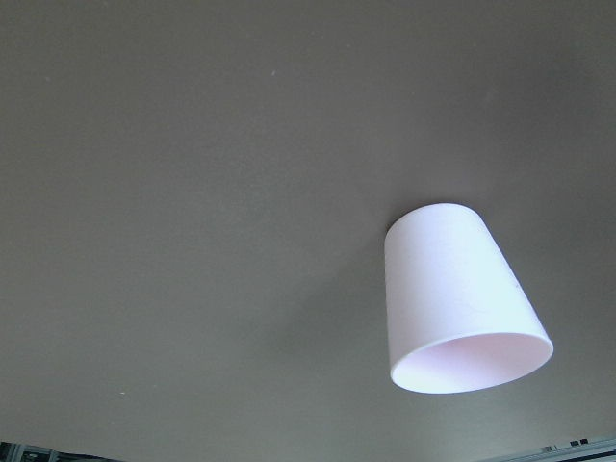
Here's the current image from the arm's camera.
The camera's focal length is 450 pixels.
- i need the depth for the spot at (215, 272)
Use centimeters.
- 29.8 centimeters
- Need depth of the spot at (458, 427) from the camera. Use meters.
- 0.607 meters
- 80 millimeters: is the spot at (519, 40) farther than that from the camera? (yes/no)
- yes
